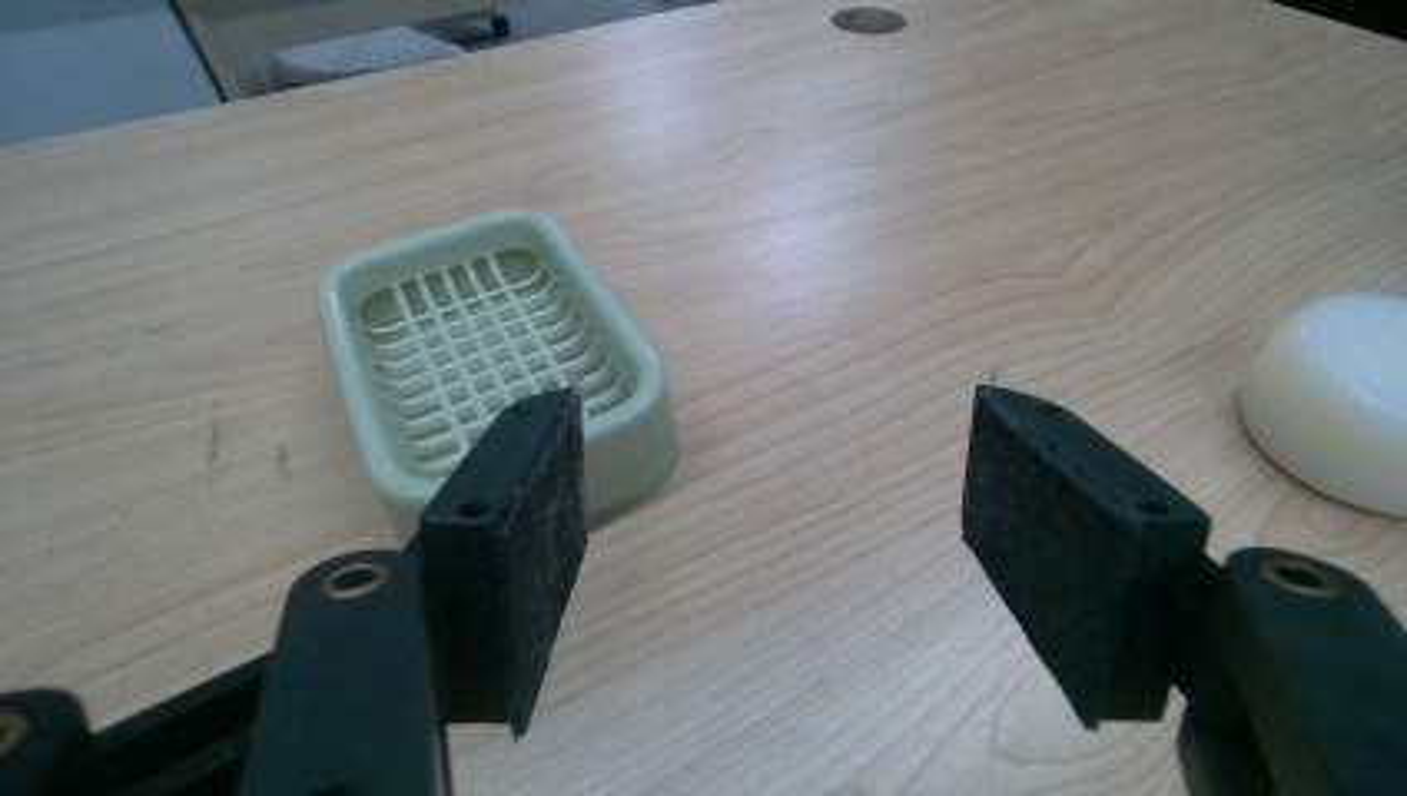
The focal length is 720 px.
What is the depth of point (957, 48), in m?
0.438
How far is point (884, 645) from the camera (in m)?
0.182
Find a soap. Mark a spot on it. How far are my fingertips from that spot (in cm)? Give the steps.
Where the fingertips would meet: pixel (765, 446), depth ≈ 11.4 cm
Soap: pixel (1338, 399), depth ≈ 19.3 cm
Forward = object depth - fingertip depth = 19.3 - 11.4 = 7.9 cm
Right of the fingertips ≈ 16.2 cm
Down from the fingertips ≈ -0.7 cm
Straight-line distance = √(forward² + right² + down²) = √(7.9² + 16.2² + (-0.7)²) = 18.0 cm
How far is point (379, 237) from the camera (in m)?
0.315
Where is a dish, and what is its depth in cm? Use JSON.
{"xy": [499, 356], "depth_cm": 23.7}
